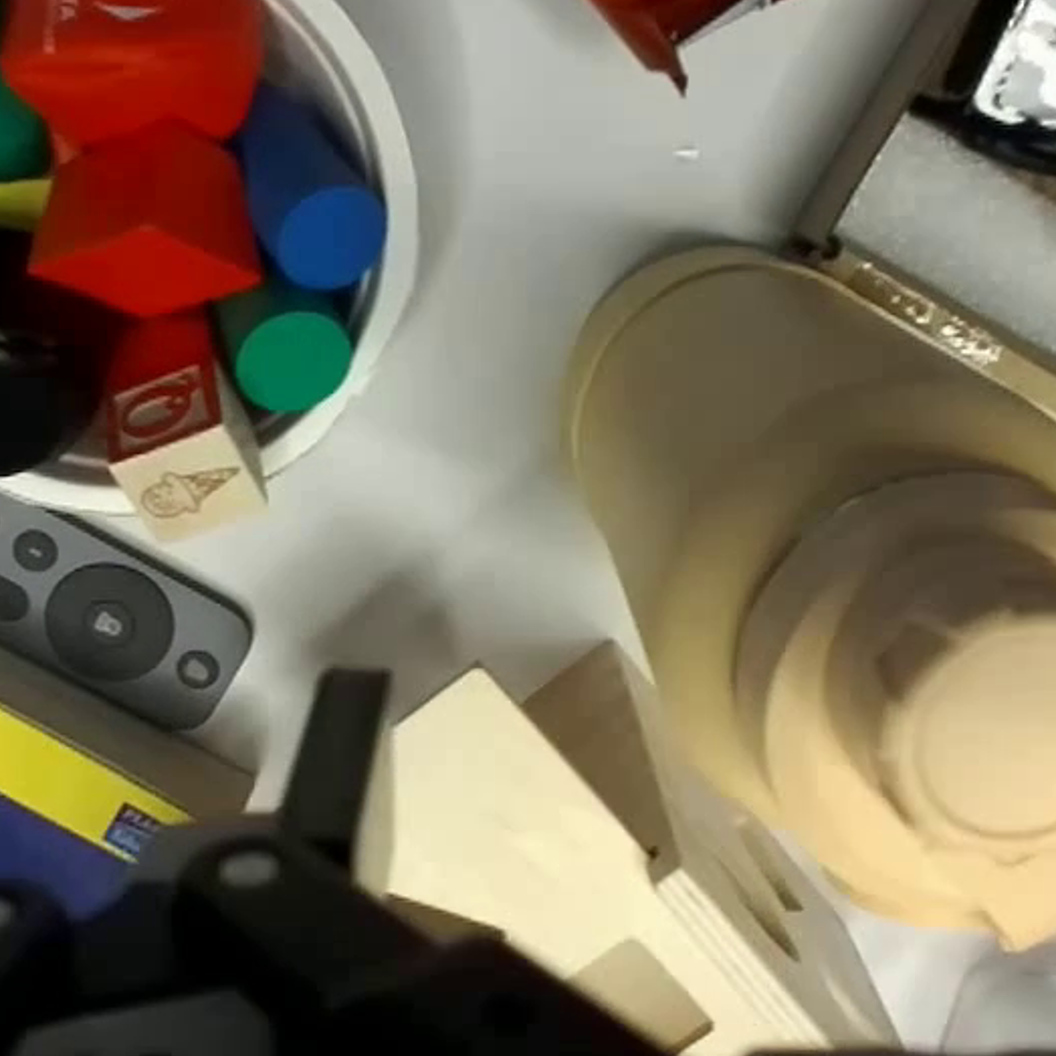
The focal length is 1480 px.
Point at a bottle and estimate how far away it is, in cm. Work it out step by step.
Pixel: (877, 412)
Edge pixels: (712, 785), (1029, 402)
Size in pixels = √((1029 − 712)² + (785 − 402)²) = 497 px
Real size ≈ 8.8 cm
Distance from the camera = focal length × real size ÷ size in pixels = 1480 × 8.8 ÷ 497 = 26.2 cm
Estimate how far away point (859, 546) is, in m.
0.23
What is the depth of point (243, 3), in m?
0.35
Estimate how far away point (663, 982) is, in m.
0.37
